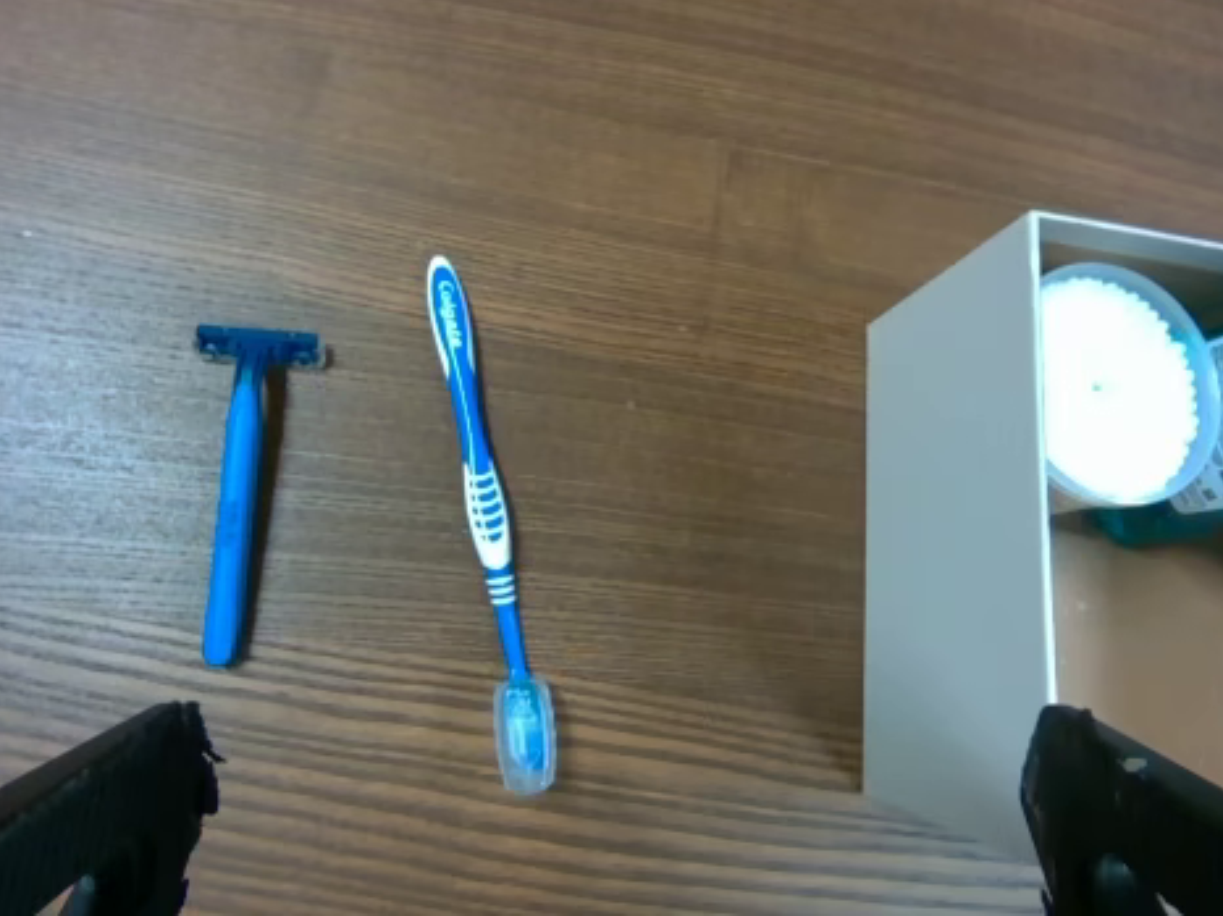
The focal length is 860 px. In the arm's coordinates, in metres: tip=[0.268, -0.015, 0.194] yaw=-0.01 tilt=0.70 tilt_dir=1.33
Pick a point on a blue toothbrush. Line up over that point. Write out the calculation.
Blue toothbrush: at (523, 707)
Going straight down, the gripper lands at: (503, 676)
Error right in the picture ~ 0.006 m
Error up in the picture ~ -0.009 m
Picture right, in the arm's axes = (cos(yaw), sin(yaw)) = (cos(-0.01), sin(-0.01)) = (1.000, -0.010)
Picture up, in the arm's axes = (-sin(yaw), cos(yaw)) = (0.010, 1.000)
Move = error right * picture right + error up * picture up = 0.006 * (1.000, -0.010) + (-0.009) * (0.010, 1.000) = (0.006, -0.009) m
Goal = tip + move = (0.268, -0.015) + (0.006, -0.009) = (0.274, -0.024) m
Length of the move = sqrt(0.006**2 + (-0.009)**2) = 0.011 m
Already lined up (within 0.02 m)? 0.011 < 0.02, so yes
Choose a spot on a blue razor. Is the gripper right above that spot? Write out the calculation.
Blue razor: at (266, 350)
Going straight down, the gripper lands at: (503, 676)
Error right in the picture ~ -0.085 m
Error up in the picture ~ 0.106 m
Picture right, in the arm's axes = (cos(yaw), sin(yaw)) = (cos(-0.01), sin(-0.01)) = (1.000, -0.010)
Picture up, in the arm's axes = (-sin(yaw), cos(yaw)) = (0.010, 1.000)
Move = error right * picture right + error up * picture up = -0.085 * (1.000, -0.010) + 0.106 * (0.010, 1.000) = (-0.084, 0.107) m
Goal = tip + move = (0.268, -0.015) + (-0.084, 0.107) = (0.184, 0.092) m
Length of the move = sqrt((-0.084)**2 + 0.107**2) = 0.136 m
Lined up (within 0.02 m)? 0.136 >= 0.02, so no
